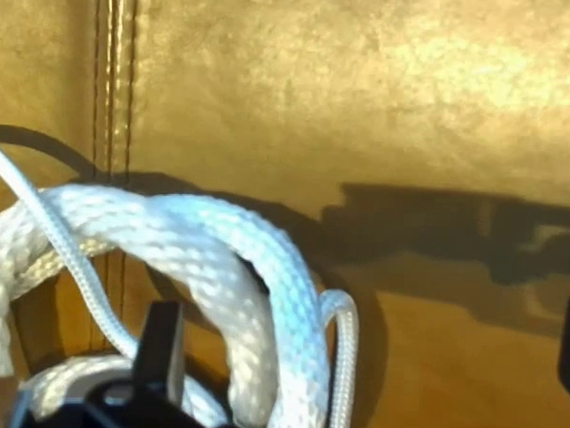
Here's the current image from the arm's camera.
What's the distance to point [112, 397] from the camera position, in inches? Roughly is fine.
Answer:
4
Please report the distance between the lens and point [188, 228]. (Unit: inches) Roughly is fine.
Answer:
8
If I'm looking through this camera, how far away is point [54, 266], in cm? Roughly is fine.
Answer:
23
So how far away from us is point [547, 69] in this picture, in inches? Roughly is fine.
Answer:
8
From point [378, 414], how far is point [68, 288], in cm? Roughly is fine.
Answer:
12
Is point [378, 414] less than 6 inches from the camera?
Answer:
no
